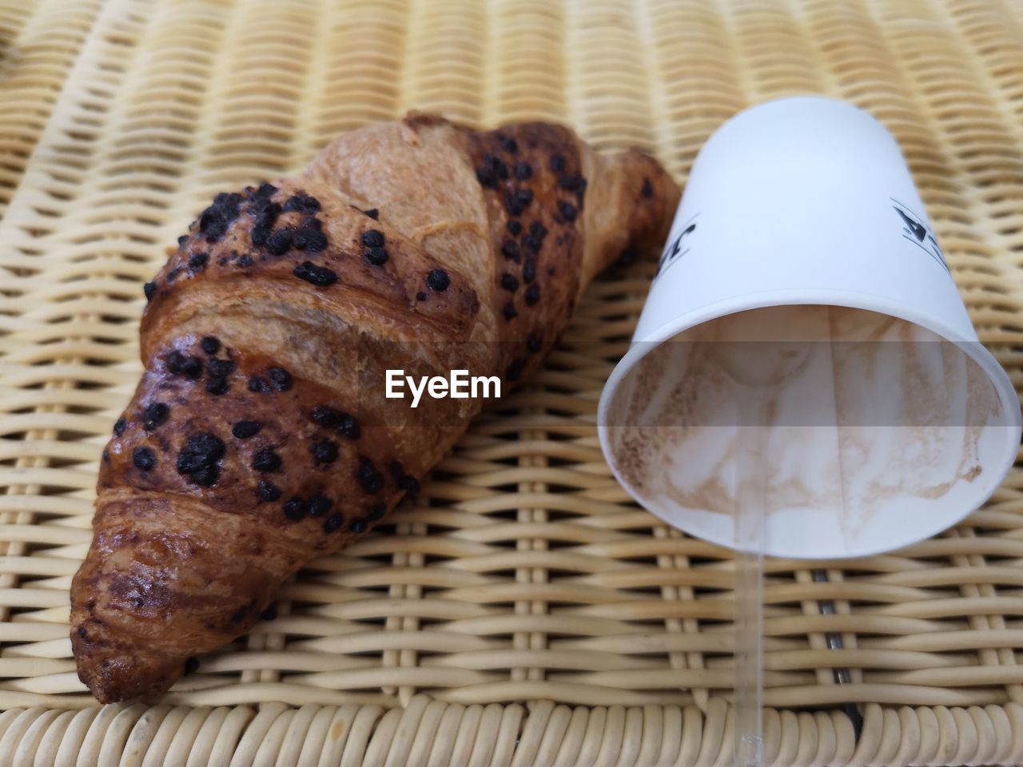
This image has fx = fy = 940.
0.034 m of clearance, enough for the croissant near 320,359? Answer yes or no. No
